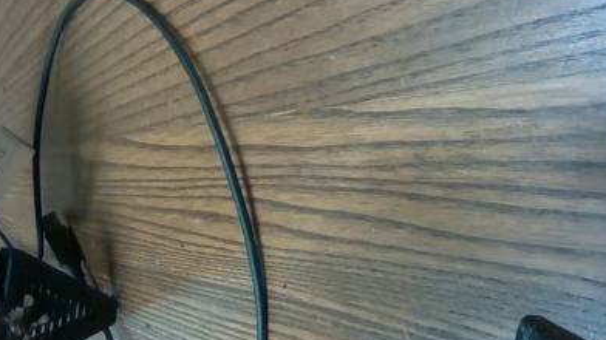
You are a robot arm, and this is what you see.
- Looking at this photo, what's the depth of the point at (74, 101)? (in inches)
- About 11.3 in
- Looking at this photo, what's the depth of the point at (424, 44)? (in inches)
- About 5.7 in
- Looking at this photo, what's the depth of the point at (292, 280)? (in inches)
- About 7.8 in
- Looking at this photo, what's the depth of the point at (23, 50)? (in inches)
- About 12.6 in
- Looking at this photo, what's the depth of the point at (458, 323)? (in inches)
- About 6.1 in
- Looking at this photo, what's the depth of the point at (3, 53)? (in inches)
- About 13.4 in
